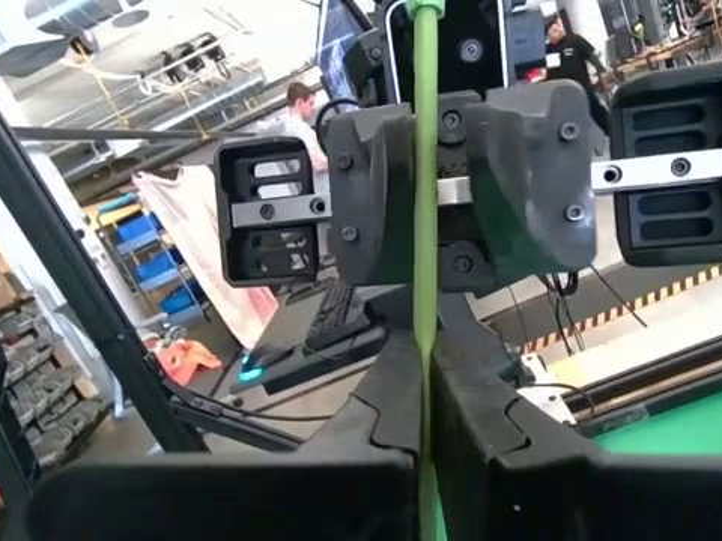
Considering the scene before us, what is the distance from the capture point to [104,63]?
183.84 inches

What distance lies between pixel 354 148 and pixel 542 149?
57 mm

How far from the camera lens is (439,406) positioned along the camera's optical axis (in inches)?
3.29

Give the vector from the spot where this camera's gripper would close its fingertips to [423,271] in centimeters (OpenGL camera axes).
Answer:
(-0.1, 1.9, 0.5)

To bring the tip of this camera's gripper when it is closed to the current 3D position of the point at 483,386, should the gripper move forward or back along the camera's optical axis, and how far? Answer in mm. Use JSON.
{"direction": "back", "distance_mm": 32}

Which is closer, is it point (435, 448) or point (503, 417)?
point (503, 417)

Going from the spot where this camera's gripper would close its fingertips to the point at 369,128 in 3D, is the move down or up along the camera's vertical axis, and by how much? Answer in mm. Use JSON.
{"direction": "up", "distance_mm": 65}

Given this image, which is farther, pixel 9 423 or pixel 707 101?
pixel 9 423

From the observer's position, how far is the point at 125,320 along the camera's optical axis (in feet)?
1.83

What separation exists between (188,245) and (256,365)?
3.15 metres

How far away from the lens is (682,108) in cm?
15.8

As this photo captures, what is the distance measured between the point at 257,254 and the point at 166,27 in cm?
534.3

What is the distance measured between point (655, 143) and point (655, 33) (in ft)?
17.47

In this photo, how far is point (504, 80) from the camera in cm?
18.4

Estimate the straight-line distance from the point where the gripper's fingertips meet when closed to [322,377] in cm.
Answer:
95.0

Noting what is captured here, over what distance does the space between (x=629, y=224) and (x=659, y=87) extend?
4.4 centimetres

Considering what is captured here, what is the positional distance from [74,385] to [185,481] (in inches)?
175.59

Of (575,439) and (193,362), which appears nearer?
(575,439)

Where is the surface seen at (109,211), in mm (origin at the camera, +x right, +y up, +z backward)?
(-2482, 585, -4880)

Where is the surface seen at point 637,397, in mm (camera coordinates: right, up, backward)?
(323, -148, -554)

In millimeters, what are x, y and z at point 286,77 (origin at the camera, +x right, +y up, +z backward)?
(-743, 1943, -4940)

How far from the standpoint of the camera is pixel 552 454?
0.186 feet

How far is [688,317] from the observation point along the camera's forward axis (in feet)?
2.18

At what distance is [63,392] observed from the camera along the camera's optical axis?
12.144 ft

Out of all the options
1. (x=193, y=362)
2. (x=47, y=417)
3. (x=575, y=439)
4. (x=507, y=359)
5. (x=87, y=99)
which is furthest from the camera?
(x=87, y=99)

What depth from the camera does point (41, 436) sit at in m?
3.46

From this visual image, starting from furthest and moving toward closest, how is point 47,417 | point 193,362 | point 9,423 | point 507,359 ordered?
point 47,417 → point 193,362 → point 9,423 → point 507,359
